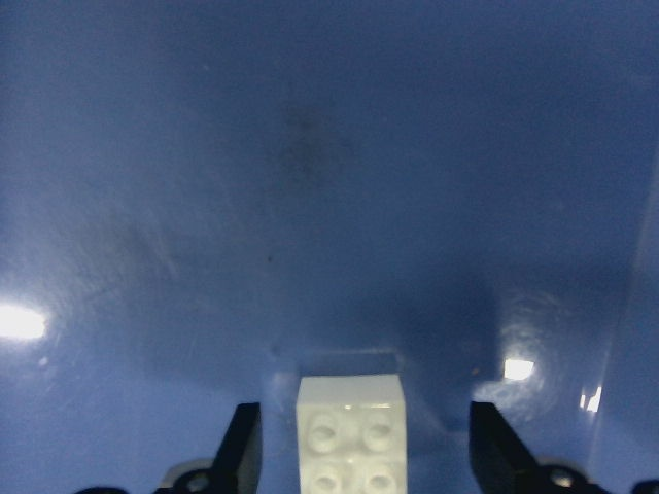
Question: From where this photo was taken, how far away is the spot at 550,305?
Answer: 0.159 meters

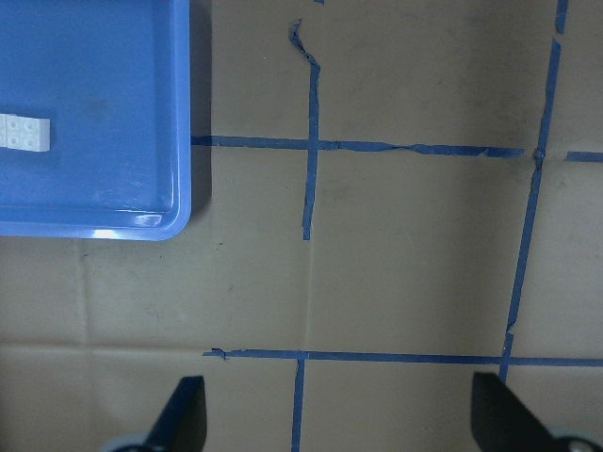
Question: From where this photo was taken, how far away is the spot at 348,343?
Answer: 0.501 meters

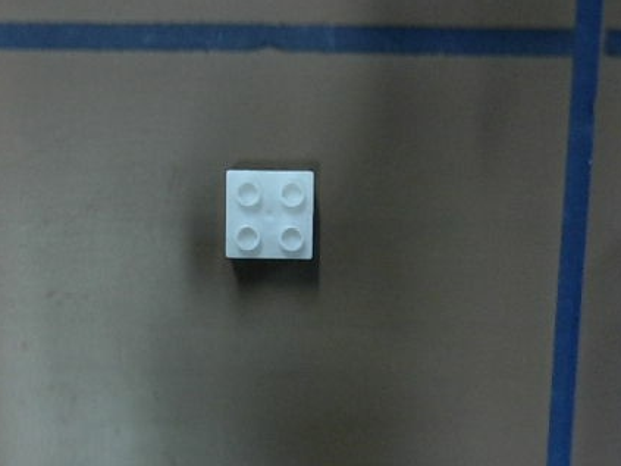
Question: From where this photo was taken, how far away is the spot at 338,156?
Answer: 0.267 meters

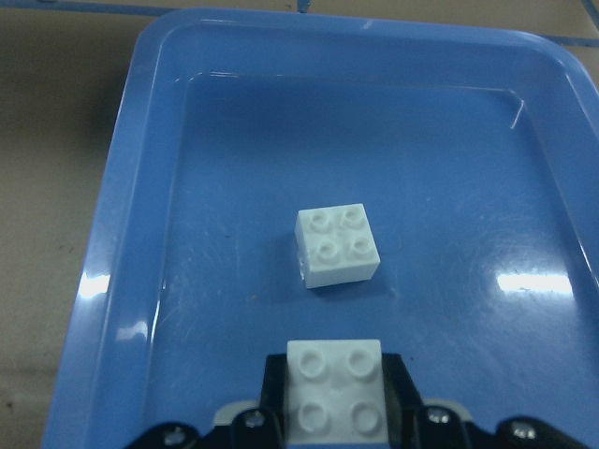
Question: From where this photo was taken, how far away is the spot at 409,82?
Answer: 0.282 meters

